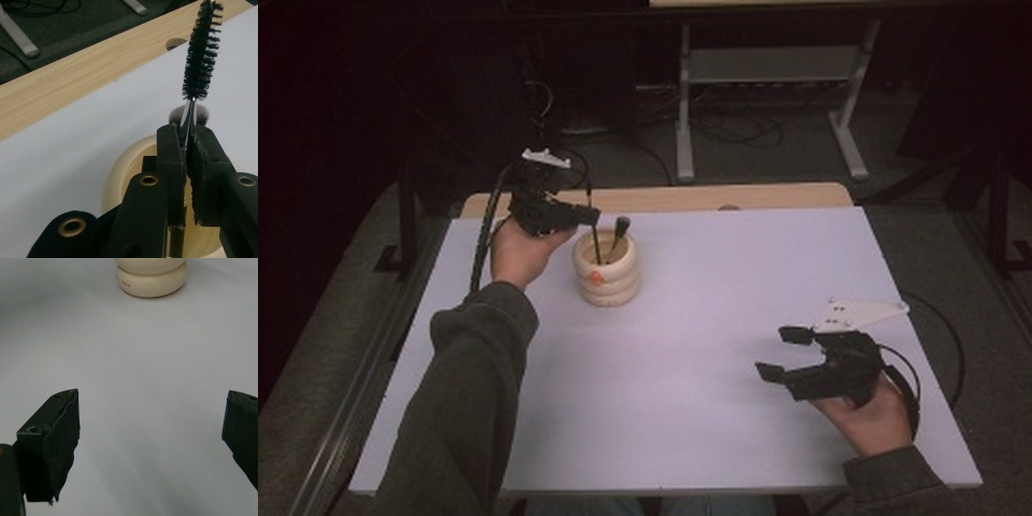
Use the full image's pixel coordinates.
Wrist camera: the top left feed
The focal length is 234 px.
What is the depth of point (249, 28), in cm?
43.3
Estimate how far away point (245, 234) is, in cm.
5.9
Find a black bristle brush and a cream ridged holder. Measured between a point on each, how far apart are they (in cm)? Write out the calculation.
Black bristle brush: at (202, 51), depth ≈ 9.2 cm
Cream ridged holder: at (119, 177), depth ≈ 15.3 cm
Gap across the image ≈ 7.7 cm
Depth gap = 15.3 - 9.2 = 6.1 cm
Total distance = √(gap across the image² + depth gap²) = √(7.7² + 6.1²) = 9.8 cm
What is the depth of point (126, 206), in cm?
6.2
